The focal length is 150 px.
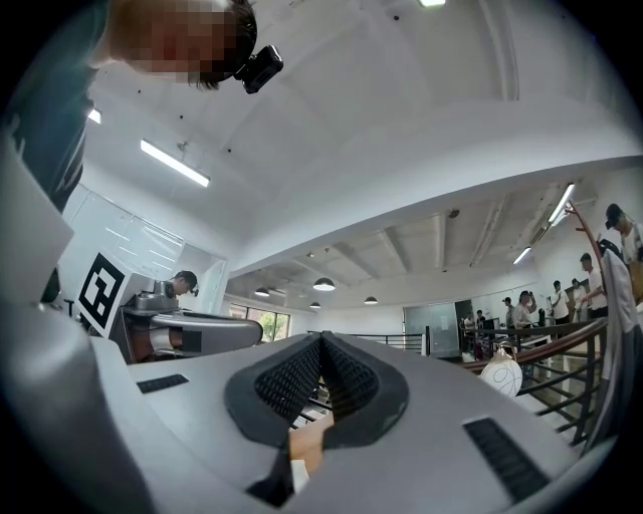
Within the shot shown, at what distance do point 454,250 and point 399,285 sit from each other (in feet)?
9.169

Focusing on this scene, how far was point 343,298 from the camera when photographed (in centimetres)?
743.3

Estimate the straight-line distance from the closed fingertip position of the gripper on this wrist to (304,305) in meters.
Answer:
7.555

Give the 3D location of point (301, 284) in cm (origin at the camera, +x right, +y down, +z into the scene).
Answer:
(-96.0, 132.1, 709.4)

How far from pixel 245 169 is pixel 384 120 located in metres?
2.561

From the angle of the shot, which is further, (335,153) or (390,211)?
(335,153)

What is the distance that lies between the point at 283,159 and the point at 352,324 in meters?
6.925

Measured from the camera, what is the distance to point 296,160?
2415 mm

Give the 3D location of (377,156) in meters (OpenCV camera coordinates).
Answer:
(0.669, -1.226, 1.587)

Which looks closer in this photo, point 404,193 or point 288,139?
point 404,193

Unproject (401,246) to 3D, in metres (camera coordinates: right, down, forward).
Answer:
(2.581, -0.340, 4.611)

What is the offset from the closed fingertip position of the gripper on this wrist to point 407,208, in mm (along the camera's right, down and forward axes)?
(715, -457, 1027)

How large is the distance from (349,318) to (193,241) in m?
6.754

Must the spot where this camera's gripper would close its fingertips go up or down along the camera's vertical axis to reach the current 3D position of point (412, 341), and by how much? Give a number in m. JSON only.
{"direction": "down", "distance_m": 3.518}

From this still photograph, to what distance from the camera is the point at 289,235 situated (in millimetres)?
2031

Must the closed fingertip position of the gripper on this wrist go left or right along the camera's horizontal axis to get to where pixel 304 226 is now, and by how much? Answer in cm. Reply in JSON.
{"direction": "left", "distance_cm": 21.2}

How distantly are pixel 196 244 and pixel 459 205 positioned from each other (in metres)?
4.050

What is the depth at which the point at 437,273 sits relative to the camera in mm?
5533

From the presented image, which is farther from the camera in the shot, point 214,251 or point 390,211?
point 214,251

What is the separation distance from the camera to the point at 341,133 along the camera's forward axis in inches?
77.04

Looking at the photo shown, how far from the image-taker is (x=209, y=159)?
7.329 ft

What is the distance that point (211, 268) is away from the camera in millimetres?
3247

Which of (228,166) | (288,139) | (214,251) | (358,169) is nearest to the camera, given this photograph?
(358,169)

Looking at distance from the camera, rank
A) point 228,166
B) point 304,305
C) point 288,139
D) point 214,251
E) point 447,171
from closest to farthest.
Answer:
point 447,171
point 288,139
point 228,166
point 214,251
point 304,305

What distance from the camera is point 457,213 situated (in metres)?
1.920

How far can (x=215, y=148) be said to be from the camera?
2.067m

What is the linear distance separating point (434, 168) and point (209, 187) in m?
4.002
